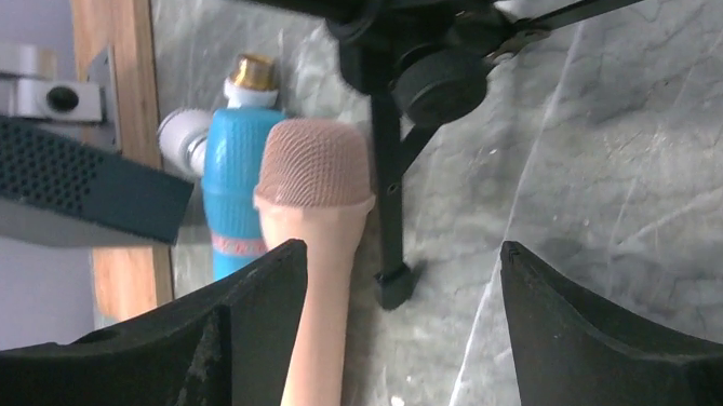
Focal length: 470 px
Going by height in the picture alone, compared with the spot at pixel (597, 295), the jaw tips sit higher.
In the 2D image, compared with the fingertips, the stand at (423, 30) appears higher.
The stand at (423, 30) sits 3in from the gripper's fingertips.
